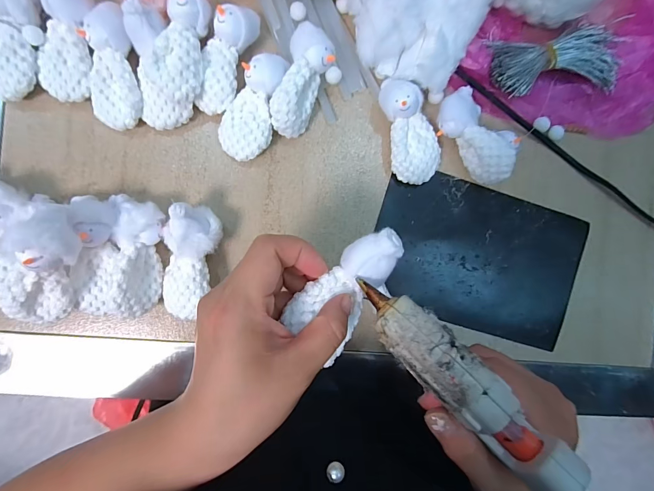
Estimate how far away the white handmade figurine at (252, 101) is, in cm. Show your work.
Endpoints: (272, 54), (236, 160)
Real size ≈ 9.0 cm
Size in pixels = sqrt((272 - 236)^2 + (160 - 54)^2) = 112 px
Focal length ≈ 350 px
Distance from the camera = focal length * real size / size in pixels = 350 * 9.0 / 112 = 28.1 cm
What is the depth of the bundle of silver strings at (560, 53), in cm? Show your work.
Endpoints: (490, 67), (619, 60)
Real size ≈ 11.2 cm
Size in pixels = sqrt((619 - 490)^2 + (67 - 60)^2) = 129 px
Distance from the camera = focal length * real size / size in pixels = 350 * 11.2 / 129 = 30.4 cm
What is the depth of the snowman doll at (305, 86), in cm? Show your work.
Endpoints: (324, 31), (287, 137)
Real size ≈ 9.0 cm
Size in pixels = sqrt((324 - 287)^2 + (137 - 31)^2) = 112 px
Distance from the camera = focal length * real size / size in pixels = 350 * 9.0 / 112 = 28.1 cm
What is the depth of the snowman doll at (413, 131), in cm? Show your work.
Endpoints: (401, 78), (420, 185)
Real size ≈ 9.1 cm
Size in pixels = sqrt((420 - 401)^2 + (185 - 78)^2) = 109 px
Distance from the camera = focal length * real size / size in pixels = 350 * 9.1 / 109 = 29.2 cm
